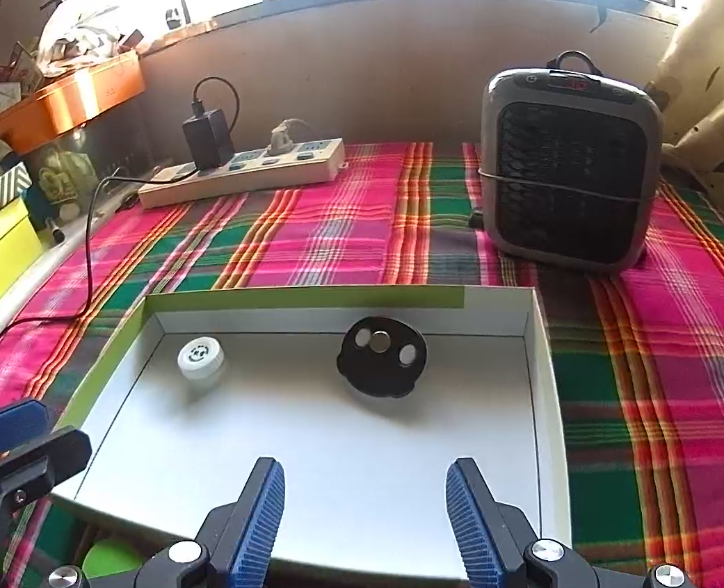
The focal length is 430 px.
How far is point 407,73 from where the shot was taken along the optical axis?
51.8cm

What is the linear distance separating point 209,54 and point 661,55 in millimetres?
627

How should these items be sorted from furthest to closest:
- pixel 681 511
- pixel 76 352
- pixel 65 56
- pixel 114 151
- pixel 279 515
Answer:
pixel 114 151 → pixel 65 56 → pixel 76 352 → pixel 681 511 → pixel 279 515

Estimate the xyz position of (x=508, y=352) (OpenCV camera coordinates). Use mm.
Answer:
(79, 30, 221)

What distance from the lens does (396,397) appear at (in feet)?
0.665

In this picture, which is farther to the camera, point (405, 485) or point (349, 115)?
point (349, 115)

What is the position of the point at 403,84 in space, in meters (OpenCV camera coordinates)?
(0.055, -0.285, 0.528)

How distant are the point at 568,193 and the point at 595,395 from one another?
0.407ft

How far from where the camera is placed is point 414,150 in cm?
49.3

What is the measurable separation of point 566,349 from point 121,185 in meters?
0.654

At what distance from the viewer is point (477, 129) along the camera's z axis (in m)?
0.534

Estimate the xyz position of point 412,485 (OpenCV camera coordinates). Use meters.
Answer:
(0.022, 0.082, 0.170)

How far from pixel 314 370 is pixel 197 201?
33.1 cm

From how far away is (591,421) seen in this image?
18.2cm

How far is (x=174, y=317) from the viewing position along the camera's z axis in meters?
0.265

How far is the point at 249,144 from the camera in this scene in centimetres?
62.8

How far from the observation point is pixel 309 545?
0.154 meters

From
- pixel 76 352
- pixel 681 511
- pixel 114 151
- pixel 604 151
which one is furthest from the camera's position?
pixel 114 151

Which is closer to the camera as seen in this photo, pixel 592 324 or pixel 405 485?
pixel 405 485

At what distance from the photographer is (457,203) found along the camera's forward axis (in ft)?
1.216

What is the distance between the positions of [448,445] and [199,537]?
13.2cm

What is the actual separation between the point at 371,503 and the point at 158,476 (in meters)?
0.111

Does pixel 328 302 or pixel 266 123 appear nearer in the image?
pixel 328 302
